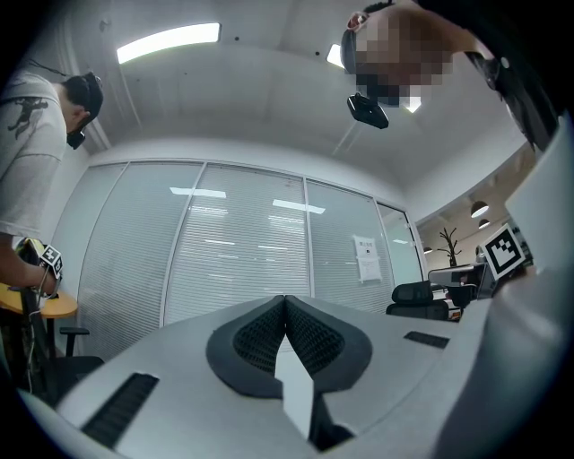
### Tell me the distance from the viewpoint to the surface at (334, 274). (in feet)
3.6

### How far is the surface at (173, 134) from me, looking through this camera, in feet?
4.2

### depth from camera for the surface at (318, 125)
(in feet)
6.1

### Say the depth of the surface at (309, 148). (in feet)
5.8

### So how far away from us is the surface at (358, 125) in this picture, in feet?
5.6

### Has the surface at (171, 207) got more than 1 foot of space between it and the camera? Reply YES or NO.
YES

